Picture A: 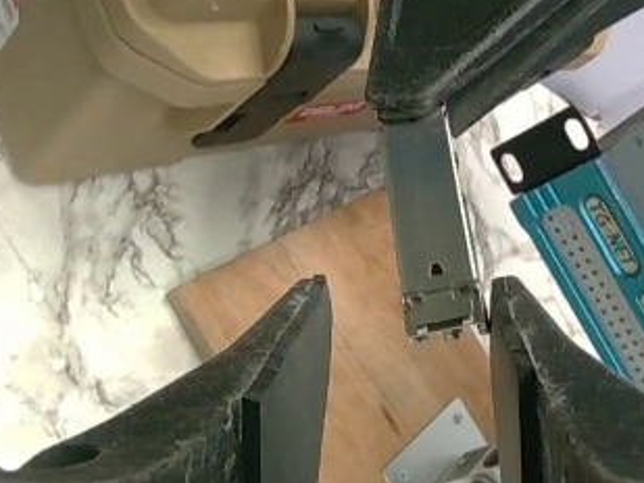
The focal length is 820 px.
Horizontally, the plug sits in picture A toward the right.
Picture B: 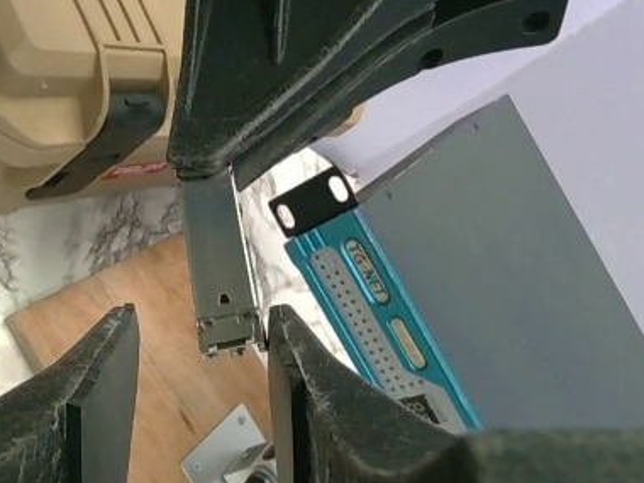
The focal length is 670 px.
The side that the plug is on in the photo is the left.
